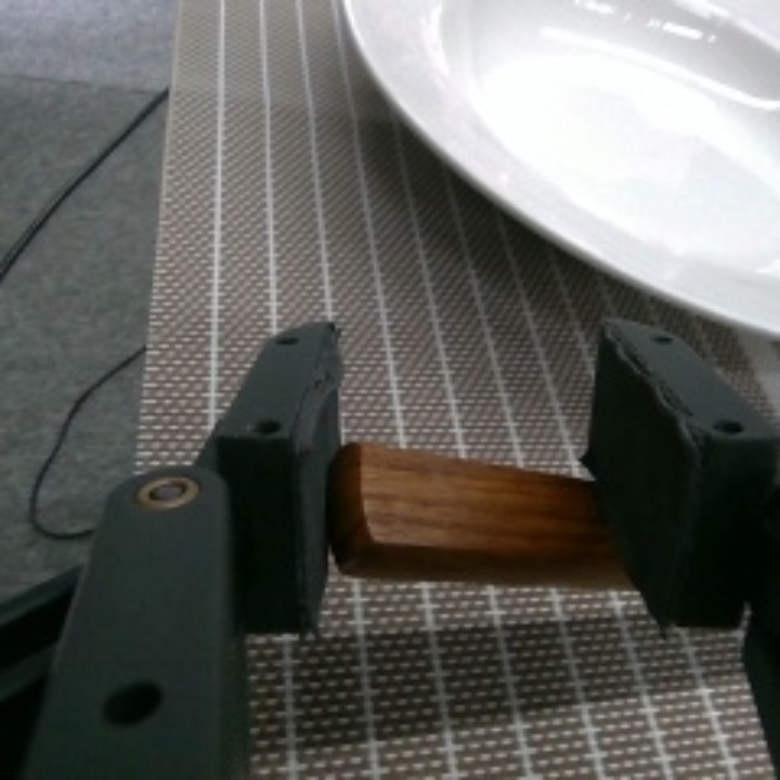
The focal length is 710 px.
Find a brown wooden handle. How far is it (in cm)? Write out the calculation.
Pixel: (440, 518)
Endpoints: (476, 578), (484, 465)
Apparent span = sqrt((484 - 476)^2 + (578 - 465)^2) = 113 px
Physical span ≈ 1.6 cm
Depth = focal length * physical span / apparent span = 710 * 1.6 / 113 = 10.1 cm
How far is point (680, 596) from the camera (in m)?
0.082
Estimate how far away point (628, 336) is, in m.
0.099
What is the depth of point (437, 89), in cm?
17.4
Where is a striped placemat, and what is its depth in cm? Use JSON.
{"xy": [459, 680], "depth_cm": 12.2}
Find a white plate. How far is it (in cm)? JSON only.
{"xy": [703, 138], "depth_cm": 24.6}
